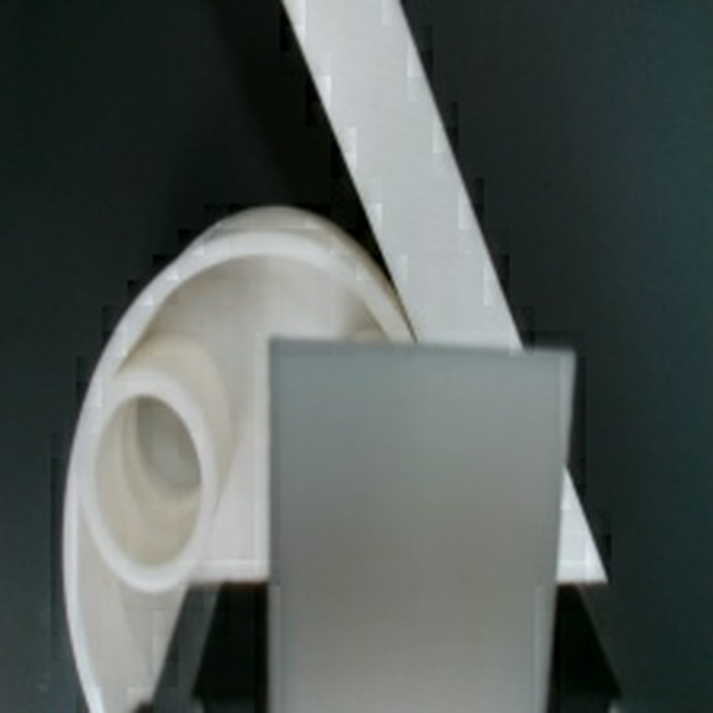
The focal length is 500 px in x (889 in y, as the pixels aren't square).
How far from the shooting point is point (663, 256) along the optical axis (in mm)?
151

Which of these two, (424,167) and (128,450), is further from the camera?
(128,450)

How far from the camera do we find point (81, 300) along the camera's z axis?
0.465 feet

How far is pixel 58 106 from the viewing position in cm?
13.3

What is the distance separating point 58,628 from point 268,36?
12.0 cm

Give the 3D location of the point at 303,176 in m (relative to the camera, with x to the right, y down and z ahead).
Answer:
(-0.016, -0.027, 0.140)

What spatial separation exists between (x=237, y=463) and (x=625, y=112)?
124 millimetres

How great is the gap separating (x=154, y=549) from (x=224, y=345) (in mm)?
35

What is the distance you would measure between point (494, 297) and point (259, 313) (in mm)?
62

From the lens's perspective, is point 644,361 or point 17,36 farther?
point 644,361

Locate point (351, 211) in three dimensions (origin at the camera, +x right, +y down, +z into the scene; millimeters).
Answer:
(-3, -22, 142)

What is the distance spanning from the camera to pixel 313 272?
13.5cm

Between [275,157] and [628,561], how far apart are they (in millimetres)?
135

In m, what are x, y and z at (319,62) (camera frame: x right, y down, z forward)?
(-0.009, -0.035, 0.107)

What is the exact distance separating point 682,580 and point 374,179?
0.136m

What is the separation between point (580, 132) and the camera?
0.144 meters

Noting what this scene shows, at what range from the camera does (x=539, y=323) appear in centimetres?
15.2

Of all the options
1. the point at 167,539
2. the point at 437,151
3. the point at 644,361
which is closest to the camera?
the point at 437,151

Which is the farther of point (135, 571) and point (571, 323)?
point (571, 323)

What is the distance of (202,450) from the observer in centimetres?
12.3

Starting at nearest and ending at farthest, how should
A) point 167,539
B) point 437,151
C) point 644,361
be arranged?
1. point 437,151
2. point 167,539
3. point 644,361

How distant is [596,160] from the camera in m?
0.146

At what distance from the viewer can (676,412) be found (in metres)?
0.160
